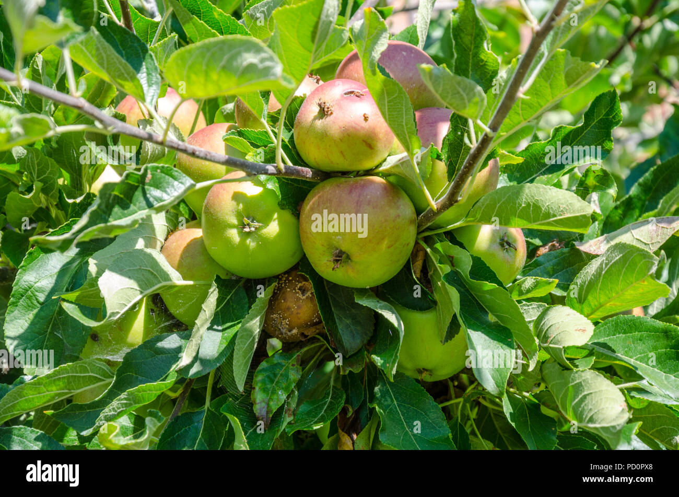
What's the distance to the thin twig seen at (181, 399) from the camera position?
55.4 centimetres
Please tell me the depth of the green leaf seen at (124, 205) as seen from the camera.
43.9 centimetres
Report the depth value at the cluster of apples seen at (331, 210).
49.5 centimetres
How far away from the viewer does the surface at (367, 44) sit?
45.2 centimetres
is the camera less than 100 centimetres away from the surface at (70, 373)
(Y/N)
Y
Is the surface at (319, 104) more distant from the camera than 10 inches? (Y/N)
Y
